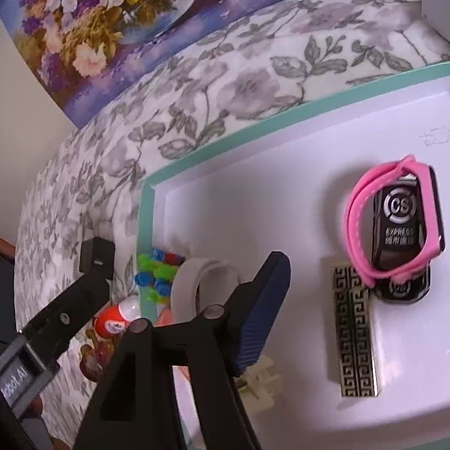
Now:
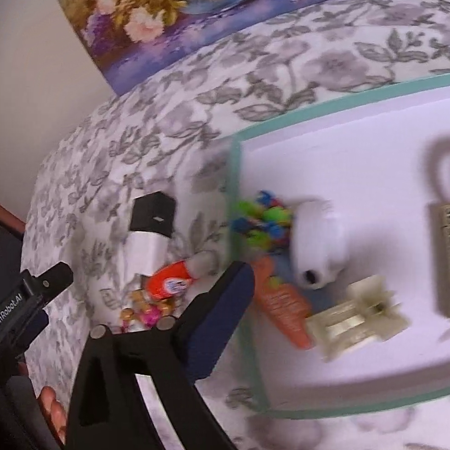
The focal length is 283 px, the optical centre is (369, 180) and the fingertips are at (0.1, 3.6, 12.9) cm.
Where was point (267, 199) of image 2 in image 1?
[161, 254]
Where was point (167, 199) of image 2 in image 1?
[105, 243]
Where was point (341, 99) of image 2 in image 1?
[244, 130]
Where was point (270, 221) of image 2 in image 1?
[160, 279]
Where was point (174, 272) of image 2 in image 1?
[112, 315]
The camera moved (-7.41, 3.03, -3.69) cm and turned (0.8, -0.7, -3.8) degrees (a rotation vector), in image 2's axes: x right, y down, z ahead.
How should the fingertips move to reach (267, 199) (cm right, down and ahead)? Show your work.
In image 1: (161, 254)
Lens distortion: too large to triangulate
Estimated depth ~ 18.5 cm
Right of the camera ~ -6.9 cm
Down from the camera ~ 1.3 cm
From the fingertips = (right, down, depth) - fingertips = (-6.9, 1.3, 18.5) - (0.1, 3.6, 12.9) = (-7.0, -2.3, 5.6) cm
Between the fingers? no
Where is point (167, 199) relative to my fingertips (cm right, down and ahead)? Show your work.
In image 1: (105, 243)
Lens distortion: too large to triangulate
Estimated depth ~ 23.0 cm
Right of the camera ~ -20.1 cm
Down from the camera ~ 2.0 cm
From the fingertips = (right, down, depth) - fingertips = (-20.1, 2.0, 23.0) - (0.1, 3.6, 12.9) = (-20.2, -1.6, 10.1) cm
Between the fingers? no
